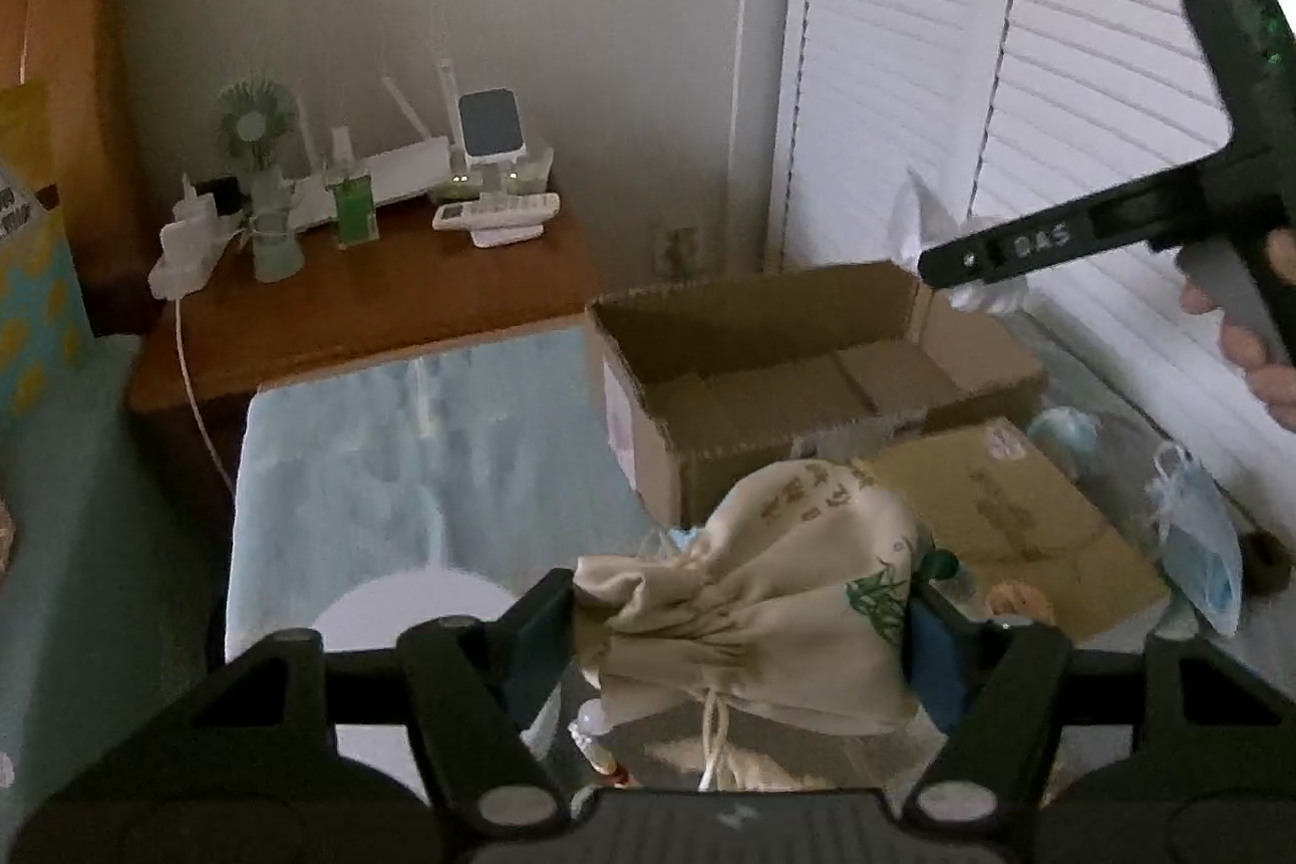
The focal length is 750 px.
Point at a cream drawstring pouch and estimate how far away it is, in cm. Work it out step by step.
Pixel: (781, 614)
Edges: (575, 608), (907, 594)
Span in pixels = √((907 - 575)² + (608 - 594)²) = 332 px
True span ≈ 6.0 cm
Depth = focal length × true span / span in pixels = 750 × 6.0 / 332 = 13.6 cm
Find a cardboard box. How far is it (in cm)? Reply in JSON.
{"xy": [993, 502], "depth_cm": 31.5}
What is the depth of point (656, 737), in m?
0.282
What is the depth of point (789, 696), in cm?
12.7
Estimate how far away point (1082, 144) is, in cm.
49.1
